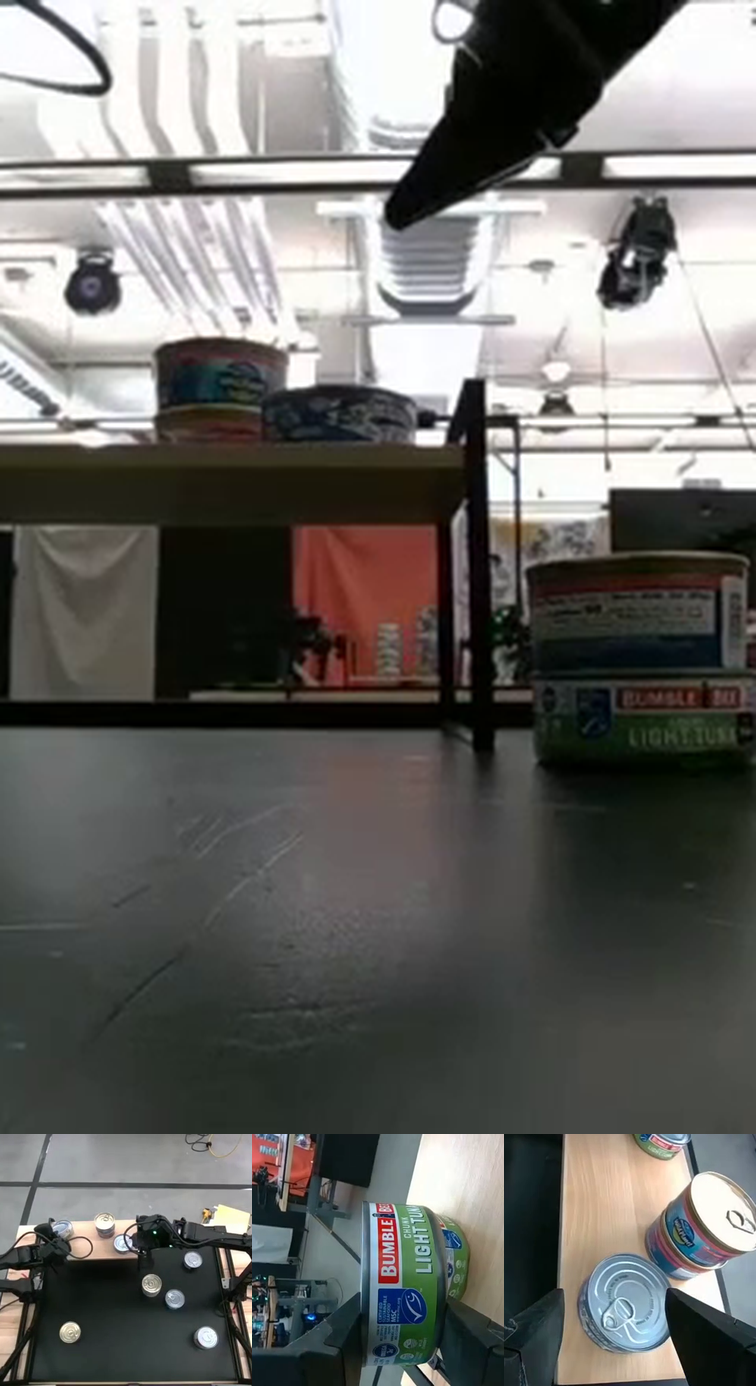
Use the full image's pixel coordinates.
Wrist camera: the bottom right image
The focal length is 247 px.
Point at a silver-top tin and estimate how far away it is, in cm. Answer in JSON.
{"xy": [623, 1303], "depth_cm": 20.7}
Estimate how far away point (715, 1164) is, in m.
2.31
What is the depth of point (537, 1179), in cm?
44.7
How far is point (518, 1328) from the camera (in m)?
0.07
